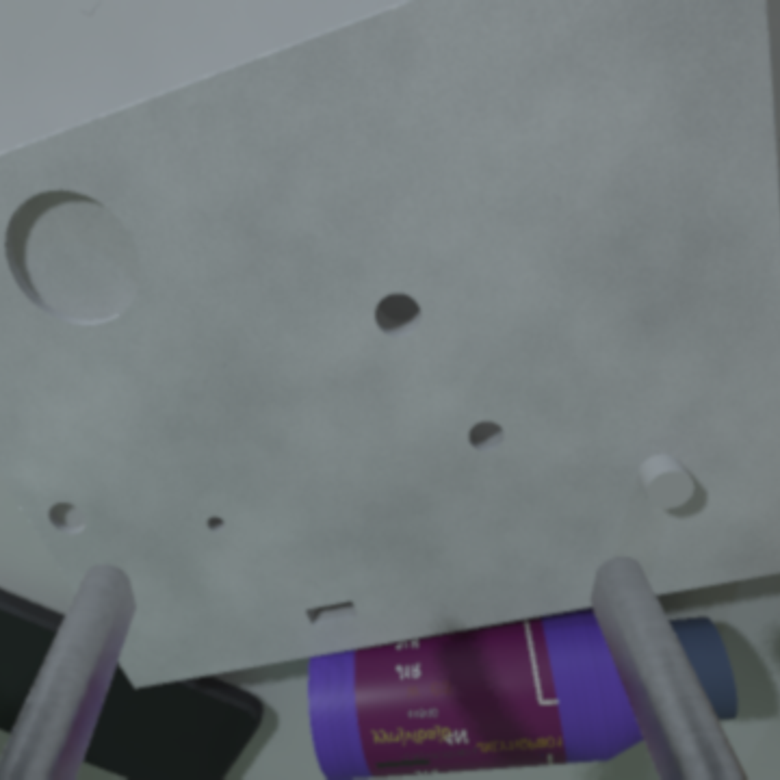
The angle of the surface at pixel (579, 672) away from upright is 37°.
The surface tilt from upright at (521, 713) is 60°.
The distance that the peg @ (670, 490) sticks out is 0.8 centimeters.
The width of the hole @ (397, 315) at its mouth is 1.1 centimeters.
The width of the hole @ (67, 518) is 1.1 centimeters.
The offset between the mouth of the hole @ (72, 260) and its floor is 0.3 centimeters.
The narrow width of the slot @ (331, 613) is 0.7 centimeters.
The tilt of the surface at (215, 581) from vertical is 90°.
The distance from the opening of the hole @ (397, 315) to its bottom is 1.2 centimeters.
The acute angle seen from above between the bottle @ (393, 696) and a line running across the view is 12°.
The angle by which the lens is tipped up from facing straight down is 26°.
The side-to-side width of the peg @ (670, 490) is 1.2 centimeters.
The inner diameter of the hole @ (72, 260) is 3.4 centimeters.
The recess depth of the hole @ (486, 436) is 0.7 centimeters.
